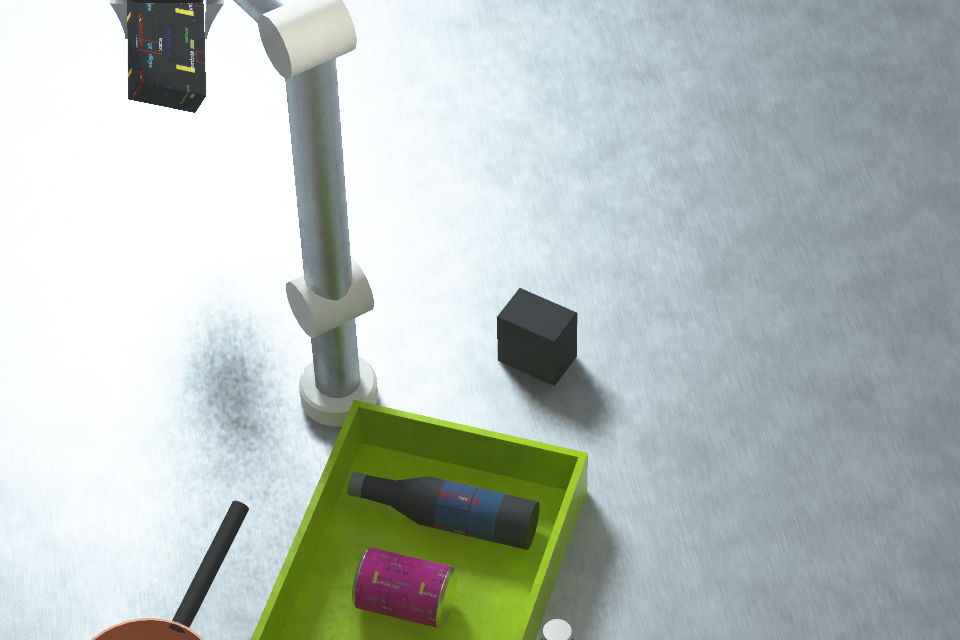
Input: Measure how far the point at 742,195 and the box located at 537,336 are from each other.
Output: A string stretched from the point at 742,195 to the box located at 537,336 would measure 1.4ft.
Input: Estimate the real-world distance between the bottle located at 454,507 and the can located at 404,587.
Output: In the real scene, the bottle located at 454,507 and the can located at 404,587 are separated by 0.5ft, point to point.
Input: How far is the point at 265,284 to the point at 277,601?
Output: The straight-line distance between the point at 265,284 and the point at 277,601 is 1.8ft.
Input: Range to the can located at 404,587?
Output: The z-distance from the camera to the can located at 404,587 is 10.5ft.
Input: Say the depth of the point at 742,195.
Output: In this image, the depth of the point at 742,195 is roughly 12.1ft.
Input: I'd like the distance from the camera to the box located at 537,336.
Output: Along the camera's viewing axis, the box located at 537,336 is 11.2ft out.
